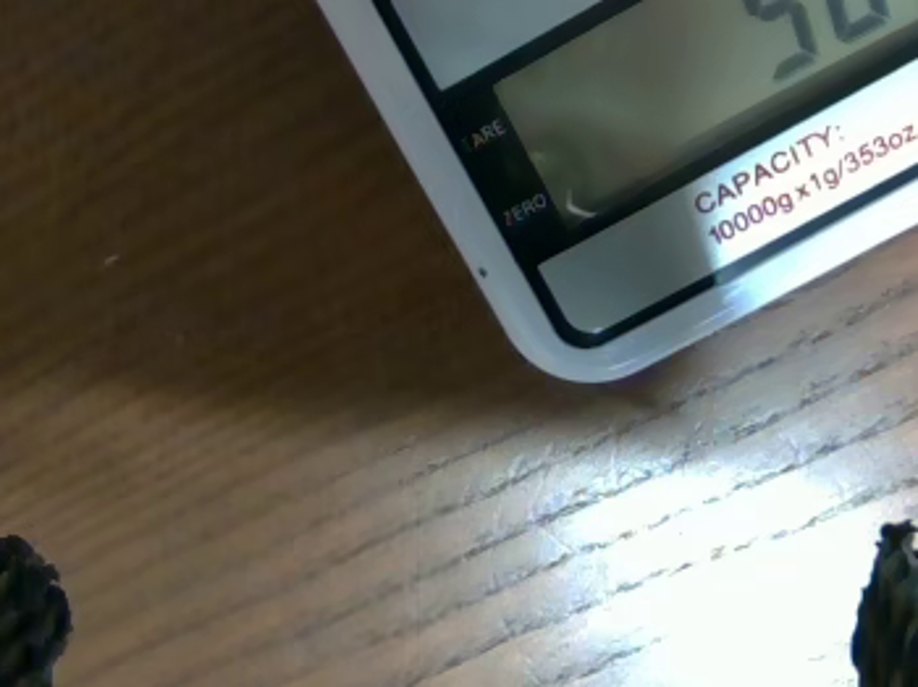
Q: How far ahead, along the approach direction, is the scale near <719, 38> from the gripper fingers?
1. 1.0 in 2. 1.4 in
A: 2
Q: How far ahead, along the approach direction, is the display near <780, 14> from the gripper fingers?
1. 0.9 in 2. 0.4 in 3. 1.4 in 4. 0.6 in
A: 3
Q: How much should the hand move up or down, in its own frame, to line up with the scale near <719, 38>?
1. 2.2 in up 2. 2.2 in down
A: 1
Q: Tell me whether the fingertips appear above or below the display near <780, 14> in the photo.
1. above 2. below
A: 2
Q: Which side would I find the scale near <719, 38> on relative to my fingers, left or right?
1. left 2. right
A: 2
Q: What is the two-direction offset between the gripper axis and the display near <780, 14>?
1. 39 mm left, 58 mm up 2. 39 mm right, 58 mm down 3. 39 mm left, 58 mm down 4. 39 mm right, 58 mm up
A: 4
